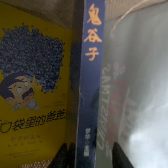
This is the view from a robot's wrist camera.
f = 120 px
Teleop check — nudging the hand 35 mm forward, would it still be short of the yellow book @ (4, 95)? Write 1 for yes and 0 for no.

1

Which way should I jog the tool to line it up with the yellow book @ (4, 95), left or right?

Left

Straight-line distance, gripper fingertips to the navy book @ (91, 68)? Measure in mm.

64 mm

